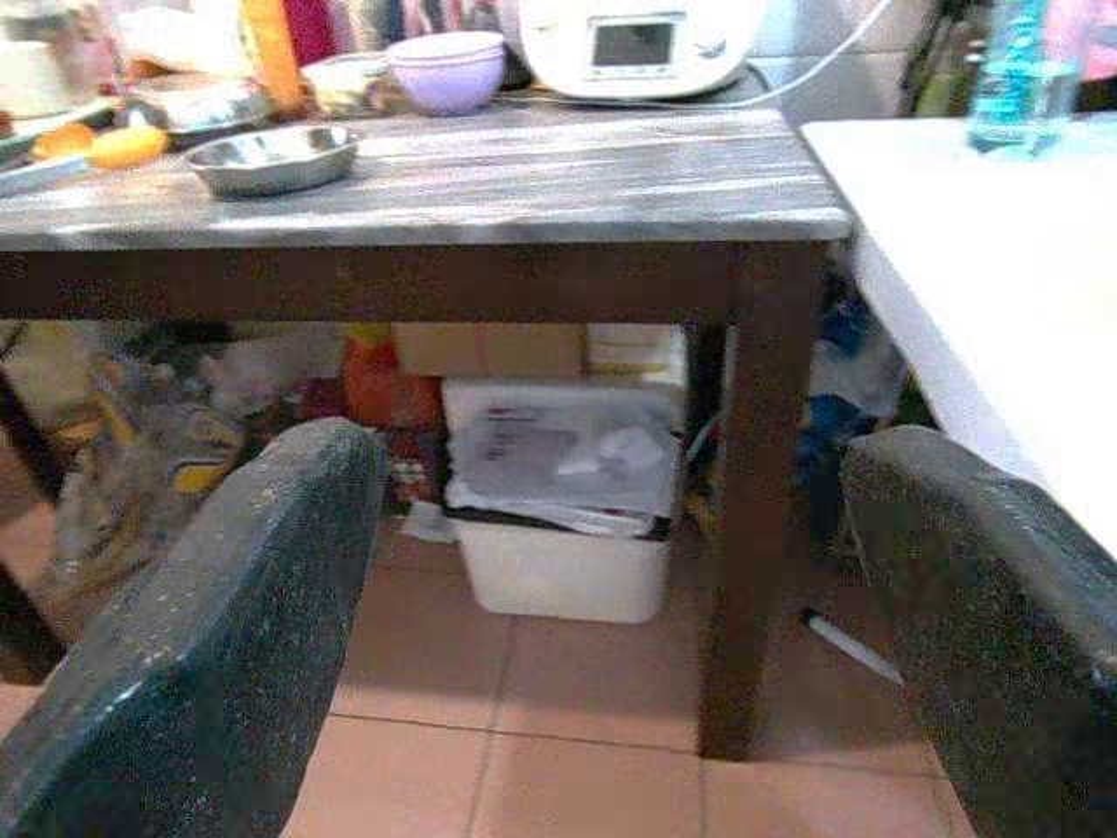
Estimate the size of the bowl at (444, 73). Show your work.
True span ~ 13.0 cm
Opposite edges: (393, 73), (503, 73)
Span in pixels = 503 - 393 = 110 px
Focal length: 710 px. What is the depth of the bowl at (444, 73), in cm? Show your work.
Distance = focal length * true span / span in pixels = 710 * 13.0 / 110 = 83.9 cm
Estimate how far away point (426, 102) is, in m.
0.847
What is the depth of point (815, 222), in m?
0.476
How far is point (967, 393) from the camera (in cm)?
30.9
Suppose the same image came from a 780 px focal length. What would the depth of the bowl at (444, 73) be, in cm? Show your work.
Distance = focal length * true span / span in pixels = 780 * 13.0 / 110 = 92.2 cm
